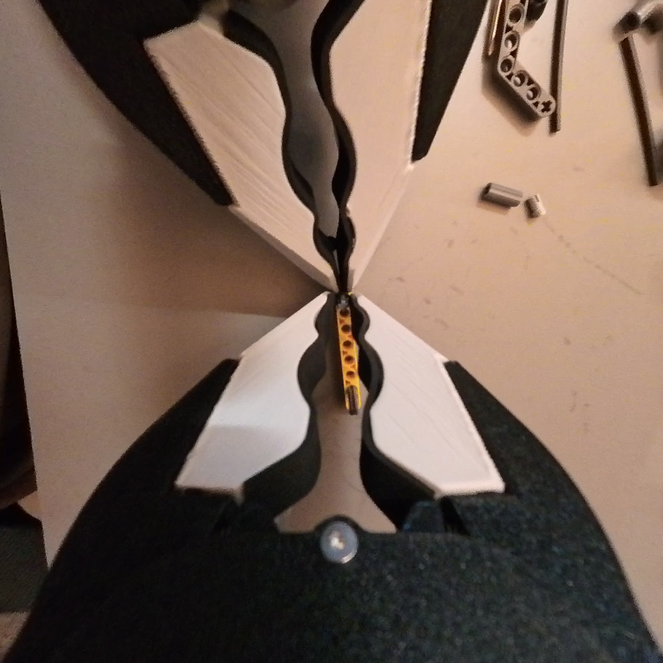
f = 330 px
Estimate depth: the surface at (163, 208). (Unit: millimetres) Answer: ~158 millimetres.
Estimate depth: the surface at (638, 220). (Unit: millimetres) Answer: ~157 millimetres.
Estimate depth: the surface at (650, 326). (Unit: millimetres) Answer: ~170 millimetres.
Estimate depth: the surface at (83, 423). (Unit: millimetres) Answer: ~183 millimetres.
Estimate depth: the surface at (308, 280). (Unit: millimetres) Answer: ~165 millimetres.
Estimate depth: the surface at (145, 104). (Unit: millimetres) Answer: ~79 millimetres.
